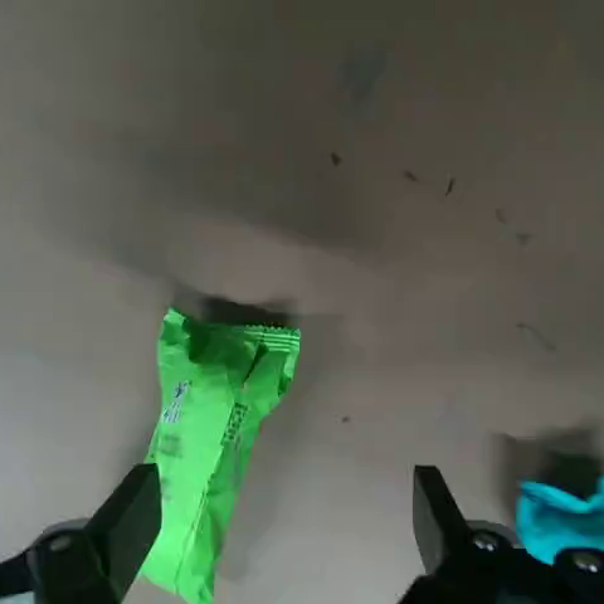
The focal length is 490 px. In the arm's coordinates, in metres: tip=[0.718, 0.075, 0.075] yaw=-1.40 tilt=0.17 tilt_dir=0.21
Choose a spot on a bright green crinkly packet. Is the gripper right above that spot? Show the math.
Bright green crinkly packet: at (214, 466)
Where the gripper would land: (299, 431)
Offset right in the image ≈ -0.029 m
Offset up in the image ≈ -0.004 m
Image right, in the arm's axes = (cos(yaw), sin(yaw)) = (cos(-1.40), sin(-1.40)) = (0.170, -0.985)
Image up, in the arm's axes = (-sin(yaw), cos(yaw)) = (0.985, 0.170)
Move = offset right · image right + offset up · image up = -0.029 · (0.170, -0.985) + (-0.004) · (0.985, 0.170) = (-0.009, 0.028) m
Goal = tip + move = (0.718, 0.075) + (-0.009, 0.028) = (0.709, 0.103) m
Distance to move = √((-0.009)² + 0.028²) = 0.029 m
Lined up (within 0.02 m)? 0.029 ≥ 0.02, so no
